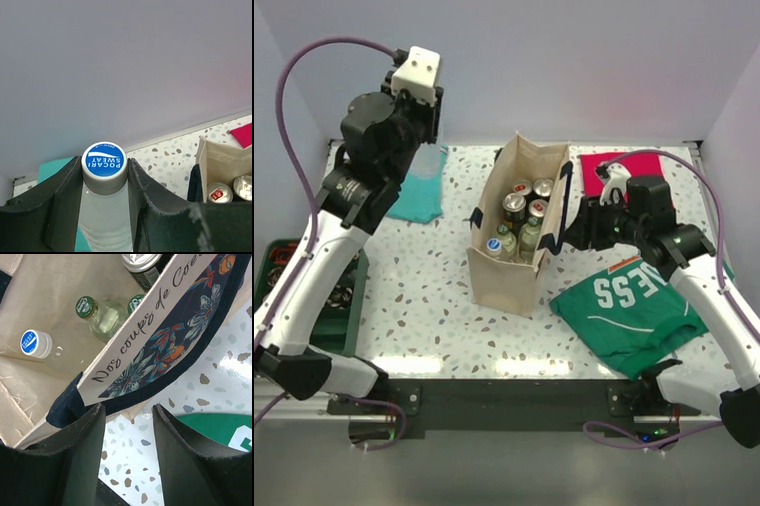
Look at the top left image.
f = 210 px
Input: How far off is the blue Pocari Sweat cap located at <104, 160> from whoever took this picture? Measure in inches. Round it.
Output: 5 in.
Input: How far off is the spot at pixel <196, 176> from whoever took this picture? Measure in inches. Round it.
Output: 14 in.
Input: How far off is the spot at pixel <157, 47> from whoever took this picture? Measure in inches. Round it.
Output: 19 in.
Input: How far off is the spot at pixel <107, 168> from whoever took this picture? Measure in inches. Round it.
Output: 5 in.
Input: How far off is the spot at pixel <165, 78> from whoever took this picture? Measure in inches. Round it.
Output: 22 in.
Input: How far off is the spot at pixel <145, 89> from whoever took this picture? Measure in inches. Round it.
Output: 23 in.
